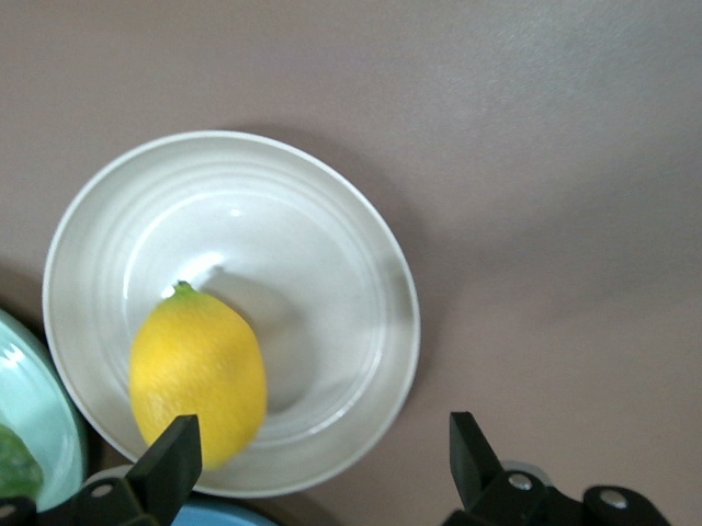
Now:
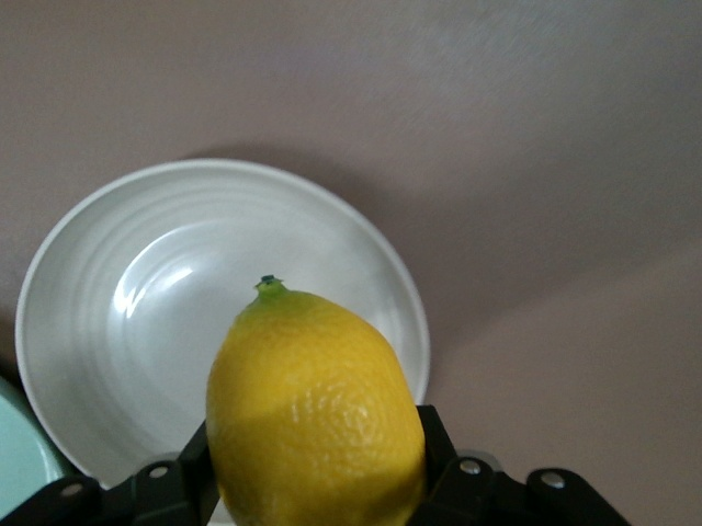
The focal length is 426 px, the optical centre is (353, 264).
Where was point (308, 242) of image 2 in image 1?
[309, 216]
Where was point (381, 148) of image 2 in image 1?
[382, 129]
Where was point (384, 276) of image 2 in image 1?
[380, 251]
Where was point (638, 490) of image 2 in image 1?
hidden
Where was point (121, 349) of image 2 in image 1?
[135, 313]
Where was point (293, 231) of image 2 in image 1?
[295, 205]
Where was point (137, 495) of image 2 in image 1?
on the gripper
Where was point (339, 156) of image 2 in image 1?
[342, 136]
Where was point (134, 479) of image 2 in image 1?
on the gripper
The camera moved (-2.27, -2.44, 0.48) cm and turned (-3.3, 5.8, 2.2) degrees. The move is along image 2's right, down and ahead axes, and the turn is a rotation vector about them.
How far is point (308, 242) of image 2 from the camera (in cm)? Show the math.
Match in image 1: (309, 216)
Lens distortion: small
Corrected for the turn = (309, 216) rotated by (3.3, -5.8, -2.2) degrees = (262, 193)
Disparity in y = 193 - 242 = -49 px
Pixels from centre = 193 - 264 = -71 px
Depth = (focal length * move down - pixels from centre * move ahead) / disparity = (426 * (-2.44) - (-71) * 0.48) / (-49) = (-1039.44 - (-34.08)) / (-49) = -1005.36 / (-49) = 20.5 cm
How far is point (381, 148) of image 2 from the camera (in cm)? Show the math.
Match in image 1: (382, 129)
Lens distortion: small
Corrected for the turn = (382, 129) rotated by (3.3, -5.8, -2.2) degrees = (333, 101)
Disparity in x = 333 - 381 = -48 px
Pixels from centre = 333 - 353 = -20 px
Depth = (focal length * move right - pixels from centre * move ahead) / disparity = (426 * (-2.27) - (-20) * 0.48) / (-48) = (-967.02 - (-9.6)) / (-48) = -957.42 / (-48) = 19.9 cm
